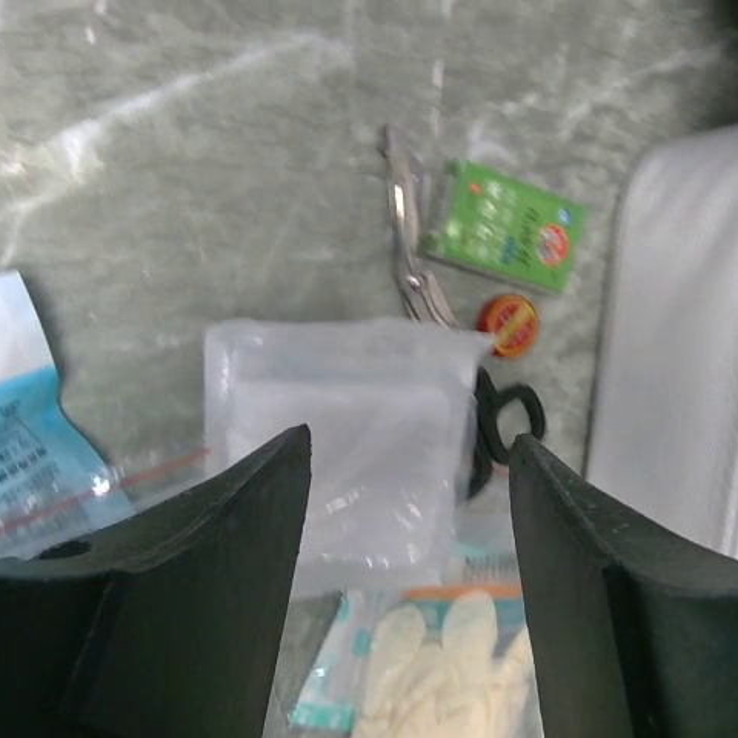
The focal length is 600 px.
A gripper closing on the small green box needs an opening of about 3.6 cm.
